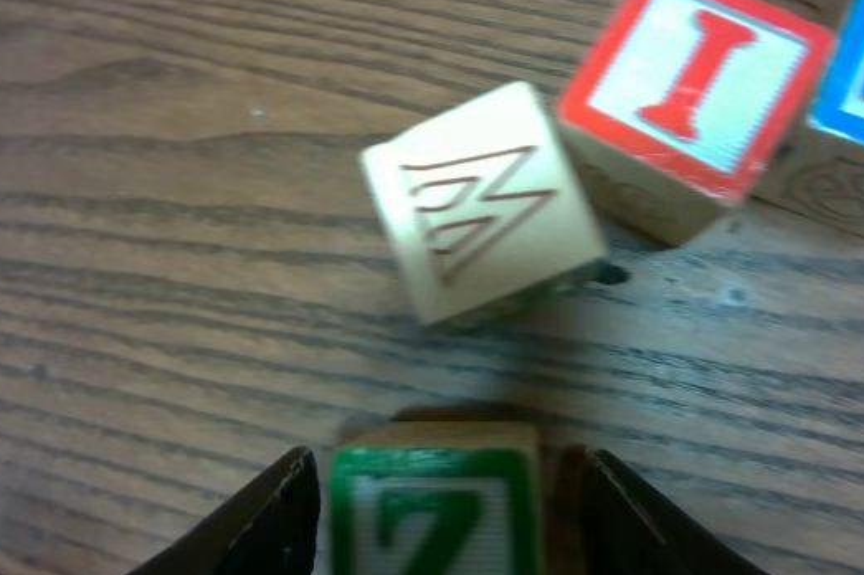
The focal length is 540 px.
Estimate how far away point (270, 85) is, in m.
0.124
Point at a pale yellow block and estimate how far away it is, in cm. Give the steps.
Position in the image: (474, 185)
Edges: (393, 249), (571, 170)
Size in pixels = √((571 - 393)² + (249 - 170)²) = 195 px
Physical size ≈ 2.9 cm
Depth = focal length · physical size / size in pixels = 540 · 2.9 / 195 = 8.0 cm
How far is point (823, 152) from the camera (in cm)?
7.8
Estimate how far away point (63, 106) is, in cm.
13.3
